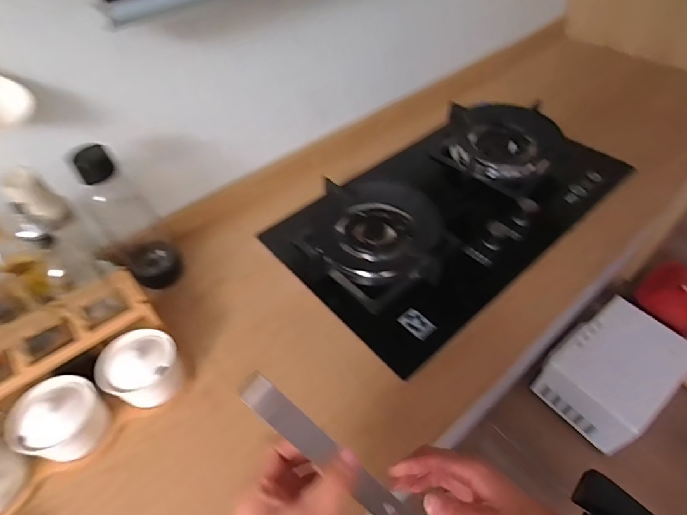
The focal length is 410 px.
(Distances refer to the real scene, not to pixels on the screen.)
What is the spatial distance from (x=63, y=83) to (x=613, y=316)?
1.70 metres

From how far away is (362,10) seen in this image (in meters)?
0.81

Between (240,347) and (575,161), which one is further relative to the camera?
(575,161)

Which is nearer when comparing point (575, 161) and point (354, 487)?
point (354, 487)

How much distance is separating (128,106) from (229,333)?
0.40 metres

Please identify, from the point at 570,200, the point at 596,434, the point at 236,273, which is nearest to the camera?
the point at 236,273

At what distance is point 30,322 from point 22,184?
0.18 metres

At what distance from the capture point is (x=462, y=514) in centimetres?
31.6

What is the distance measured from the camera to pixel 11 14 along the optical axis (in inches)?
19.36

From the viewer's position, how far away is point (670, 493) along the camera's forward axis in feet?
4.98

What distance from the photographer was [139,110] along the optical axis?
659 mm

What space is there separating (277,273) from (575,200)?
0.64m

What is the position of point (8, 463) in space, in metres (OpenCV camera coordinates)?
(-0.411, 0.253, 0.499)

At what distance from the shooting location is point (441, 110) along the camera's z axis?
931 millimetres

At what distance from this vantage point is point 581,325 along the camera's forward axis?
4.837ft

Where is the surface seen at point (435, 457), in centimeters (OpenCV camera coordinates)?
(8.2, 17.8, 36.1)

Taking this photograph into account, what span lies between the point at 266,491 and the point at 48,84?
592mm

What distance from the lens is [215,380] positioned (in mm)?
598

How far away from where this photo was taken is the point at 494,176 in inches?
36.78

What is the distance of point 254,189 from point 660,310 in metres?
1.97

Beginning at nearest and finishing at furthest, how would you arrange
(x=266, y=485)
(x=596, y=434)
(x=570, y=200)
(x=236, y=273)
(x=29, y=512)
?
(x=266, y=485)
(x=29, y=512)
(x=236, y=273)
(x=570, y=200)
(x=596, y=434)

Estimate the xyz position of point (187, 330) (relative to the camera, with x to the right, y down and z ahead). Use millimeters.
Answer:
(-257, 120, 668)
